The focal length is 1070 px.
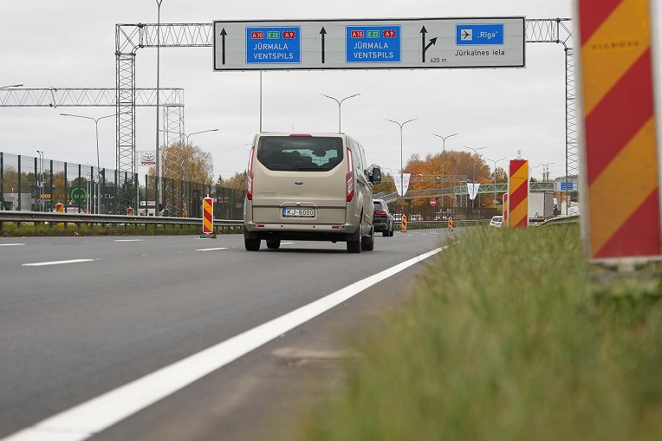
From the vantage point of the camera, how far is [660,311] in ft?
14.9

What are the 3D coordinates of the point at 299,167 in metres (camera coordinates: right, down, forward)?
(-0.56, -0.94, 18.93)

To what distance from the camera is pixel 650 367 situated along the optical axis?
346cm

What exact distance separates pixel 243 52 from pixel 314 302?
108ft

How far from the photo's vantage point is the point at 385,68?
4007 cm

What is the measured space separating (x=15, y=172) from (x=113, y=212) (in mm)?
11197

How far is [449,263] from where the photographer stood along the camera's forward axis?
8882 millimetres

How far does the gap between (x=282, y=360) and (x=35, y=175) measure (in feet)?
105

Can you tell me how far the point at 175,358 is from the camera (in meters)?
5.41

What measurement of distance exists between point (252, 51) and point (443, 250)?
2937 centimetres

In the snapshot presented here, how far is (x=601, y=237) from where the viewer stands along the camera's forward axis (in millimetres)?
5457

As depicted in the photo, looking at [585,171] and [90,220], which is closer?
[585,171]

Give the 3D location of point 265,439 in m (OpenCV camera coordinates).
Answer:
(-0.17, 0.56, 2.77)

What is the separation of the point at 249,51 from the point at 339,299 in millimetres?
32446

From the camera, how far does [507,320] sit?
441 centimetres

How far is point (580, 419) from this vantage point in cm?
273

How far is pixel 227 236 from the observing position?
1385 inches

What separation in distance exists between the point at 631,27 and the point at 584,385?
2822mm

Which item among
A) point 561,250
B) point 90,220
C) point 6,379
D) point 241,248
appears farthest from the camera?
point 90,220

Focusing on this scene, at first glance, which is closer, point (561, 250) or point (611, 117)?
point (611, 117)

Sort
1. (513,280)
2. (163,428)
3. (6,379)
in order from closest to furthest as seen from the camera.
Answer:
(163,428), (6,379), (513,280)

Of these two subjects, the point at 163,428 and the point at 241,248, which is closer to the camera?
the point at 163,428

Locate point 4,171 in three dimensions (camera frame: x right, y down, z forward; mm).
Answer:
(-10403, -1572, 33682)
